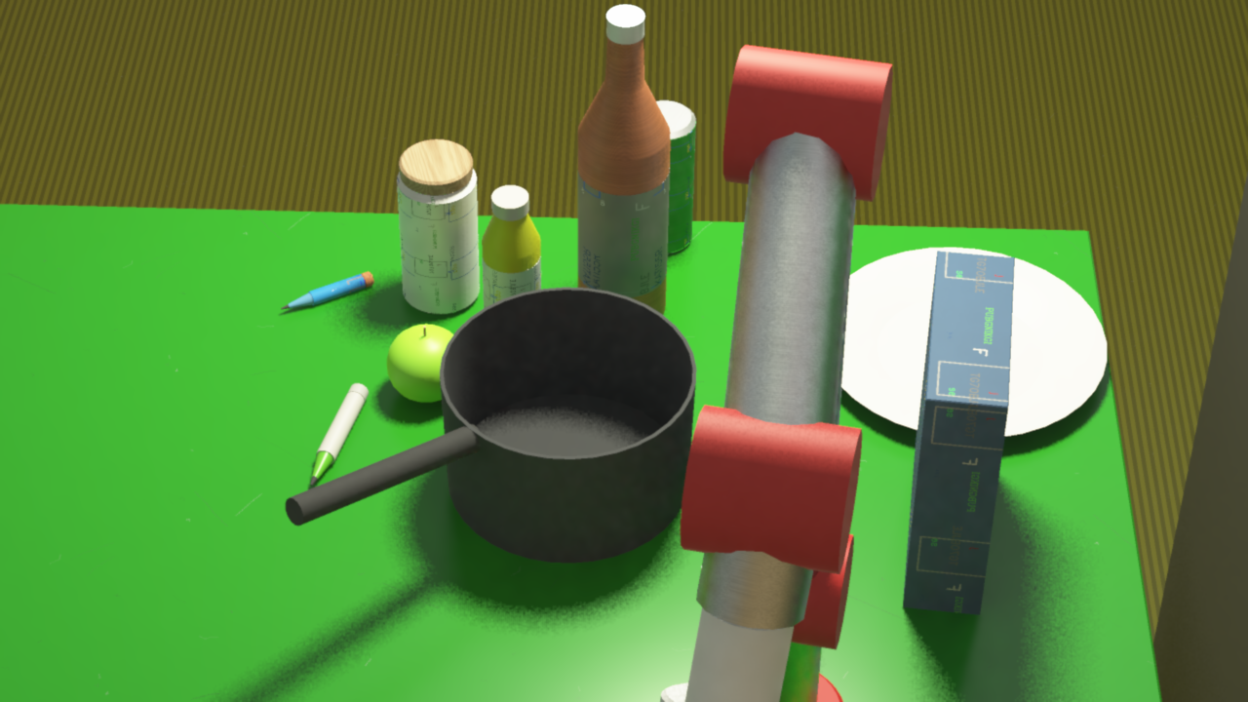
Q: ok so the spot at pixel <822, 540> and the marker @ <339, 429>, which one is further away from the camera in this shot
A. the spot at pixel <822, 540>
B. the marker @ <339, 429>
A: B
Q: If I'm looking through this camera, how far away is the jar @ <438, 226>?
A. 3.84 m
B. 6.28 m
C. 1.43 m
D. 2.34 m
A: D
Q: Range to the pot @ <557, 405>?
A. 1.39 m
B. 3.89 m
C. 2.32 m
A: C
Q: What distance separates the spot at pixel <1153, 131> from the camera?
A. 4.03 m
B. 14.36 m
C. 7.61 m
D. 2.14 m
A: A
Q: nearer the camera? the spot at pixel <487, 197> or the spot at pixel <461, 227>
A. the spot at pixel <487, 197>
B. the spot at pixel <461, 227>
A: B
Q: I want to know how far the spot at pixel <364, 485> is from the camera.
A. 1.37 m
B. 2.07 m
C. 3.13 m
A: B
